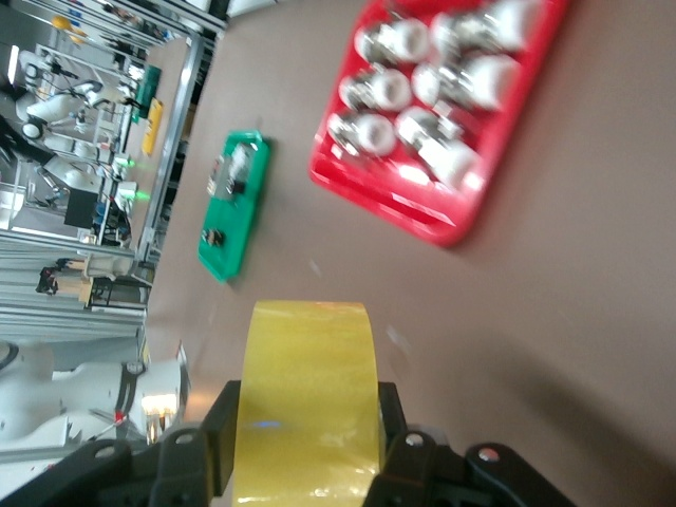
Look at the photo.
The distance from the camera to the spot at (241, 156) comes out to 0.89 metres.
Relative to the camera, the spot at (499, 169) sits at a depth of 0.37 metres.
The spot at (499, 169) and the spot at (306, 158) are 0.40 metres apart.
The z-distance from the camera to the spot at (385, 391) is 0.15 metres.
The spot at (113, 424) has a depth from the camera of 1.03 metres.
